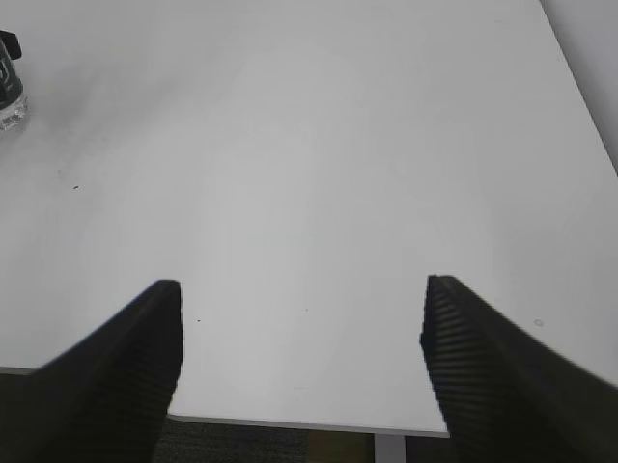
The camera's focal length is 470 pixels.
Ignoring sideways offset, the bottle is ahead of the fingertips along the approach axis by 31 centimeters.
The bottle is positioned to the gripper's left.
